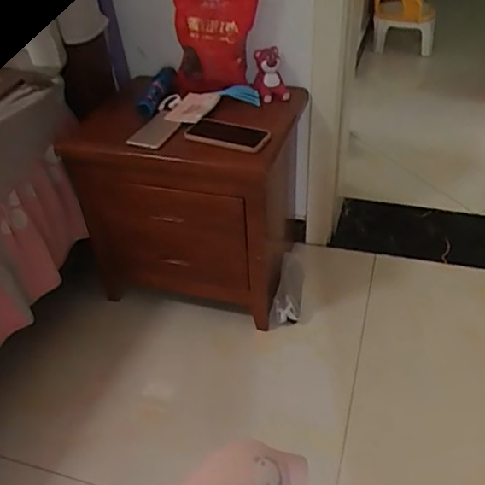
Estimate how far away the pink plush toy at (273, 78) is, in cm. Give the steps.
Edges: (257, 49), (271, 101)
Actual size ≈ 12.5 cm
Size in pixels = sqrt((271 - 257)^2 + (101 - 49)^2) = 54 px
Focal length ≈ 520 px
Depth = focal length * actual size / size in pixels = 520 * 12.5 / 54 = 120.4 cm
